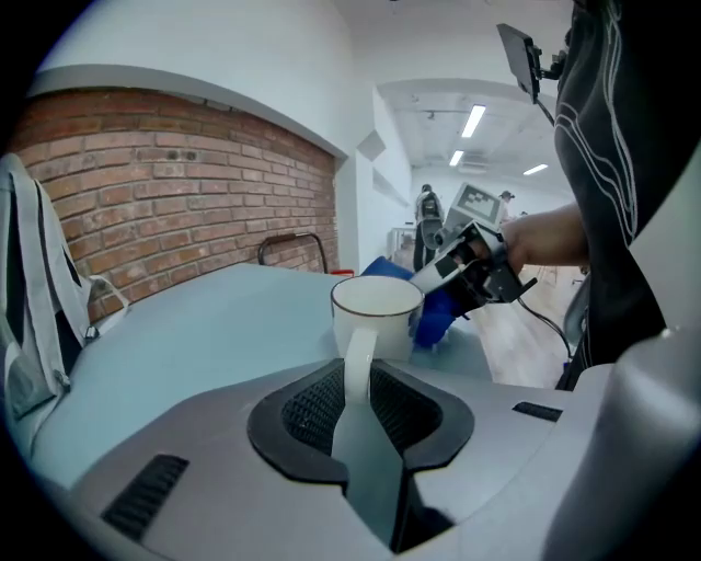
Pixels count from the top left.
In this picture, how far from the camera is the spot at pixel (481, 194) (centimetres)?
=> 17.3 centimetres
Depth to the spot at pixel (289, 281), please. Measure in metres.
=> 0.438 metres
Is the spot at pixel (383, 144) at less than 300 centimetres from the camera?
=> yes
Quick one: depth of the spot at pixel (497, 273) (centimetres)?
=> 16.5 centimetres
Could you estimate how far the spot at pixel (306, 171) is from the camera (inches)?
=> 37.3 inches
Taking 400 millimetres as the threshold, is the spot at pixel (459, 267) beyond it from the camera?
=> no
